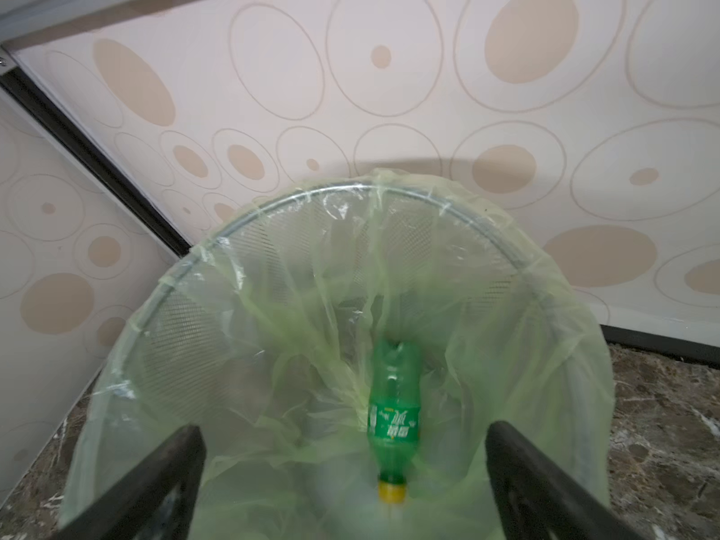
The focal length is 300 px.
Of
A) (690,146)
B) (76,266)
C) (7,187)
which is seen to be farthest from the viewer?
(76,266)

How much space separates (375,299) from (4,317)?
0.600 m

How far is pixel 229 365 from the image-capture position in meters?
0.271

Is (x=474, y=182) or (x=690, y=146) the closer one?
(x=690, y=146)

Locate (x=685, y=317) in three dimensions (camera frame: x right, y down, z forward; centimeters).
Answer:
(38.9, 5.3, 38.5)

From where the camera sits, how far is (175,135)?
16.81 inches

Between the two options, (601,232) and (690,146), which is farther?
(601,232)

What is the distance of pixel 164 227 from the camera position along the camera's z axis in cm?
65.1

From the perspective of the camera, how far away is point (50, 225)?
48.6cm

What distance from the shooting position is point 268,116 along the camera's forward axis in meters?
0.351

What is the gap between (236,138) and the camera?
0.397 metres

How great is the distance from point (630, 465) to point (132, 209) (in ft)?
2.774

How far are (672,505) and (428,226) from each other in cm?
36.4

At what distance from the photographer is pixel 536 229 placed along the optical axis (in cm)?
35.8

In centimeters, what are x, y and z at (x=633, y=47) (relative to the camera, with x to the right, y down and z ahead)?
(18.2, -14.0, 21.1)

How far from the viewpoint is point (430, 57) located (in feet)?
0.828

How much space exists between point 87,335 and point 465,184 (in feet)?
2.342
